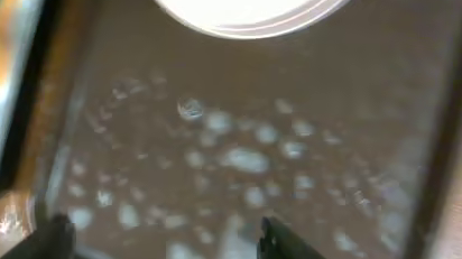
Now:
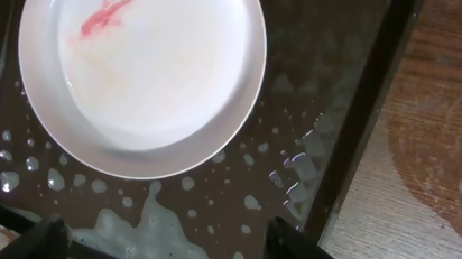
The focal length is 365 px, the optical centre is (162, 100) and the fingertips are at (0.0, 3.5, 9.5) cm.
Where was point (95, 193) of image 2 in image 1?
[171, 228]
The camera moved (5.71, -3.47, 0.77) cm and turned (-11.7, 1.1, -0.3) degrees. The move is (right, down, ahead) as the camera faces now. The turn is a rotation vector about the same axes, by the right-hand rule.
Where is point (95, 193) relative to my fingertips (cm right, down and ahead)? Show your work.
In image 1: (171, 228)
Lens distortion: small
With the camera's turn undone = (171, 228) rotated by (11.7, -1.1, 0.3) degrees = (163, 149)
Disparity in x = 163 - 95 = 68 px
Pixels from centre = 163 - 162 = 1 px
Depth = (focal length * move right - pixels from centre * move ahead) / disparity = (365 * 5.71 - 1 * 0.77) / 68 = (2084.15 - 0.77) / 68 = 2083.38 / 68 = 30.6 cm
Right of the camera = (x - centre x) * depth / focal length = (95 - 162) * 30.6 / 365 = -5.6 cm
Down from the camera = (y - centre y) * depth / focal length = (193 - 100) * 30.6 / 365 = 7.8 cm
From the fingertips = (right, down, depth) - fingertips = (-5.6, 7.8, 30.6) - (0.0, 3.5, 9.5) = (-5.6, 4.3, 21.1) cm
Between the fingers? no
